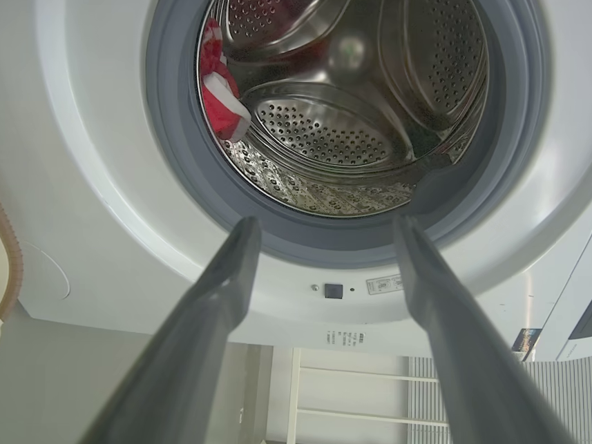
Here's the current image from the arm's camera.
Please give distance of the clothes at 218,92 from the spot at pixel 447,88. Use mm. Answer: 418 millimetres
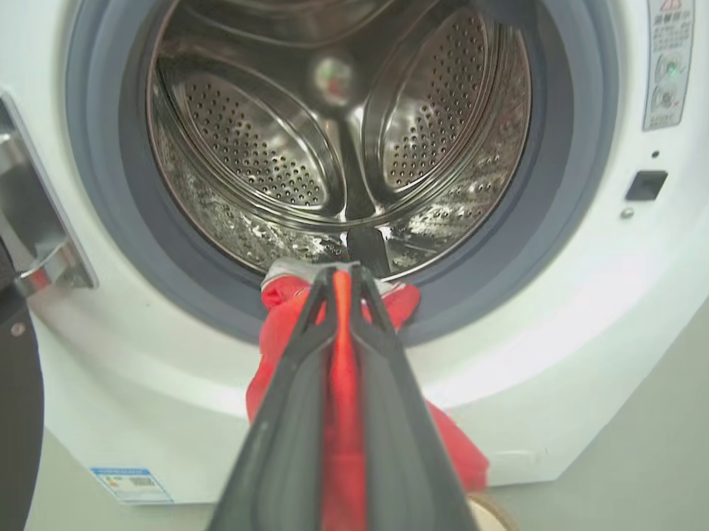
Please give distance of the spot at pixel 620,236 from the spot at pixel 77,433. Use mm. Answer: 531 millimetres
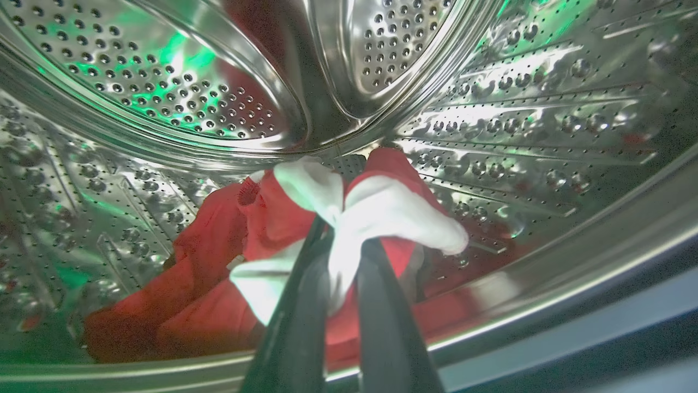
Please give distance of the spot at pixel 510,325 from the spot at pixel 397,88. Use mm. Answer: 313 millimetres
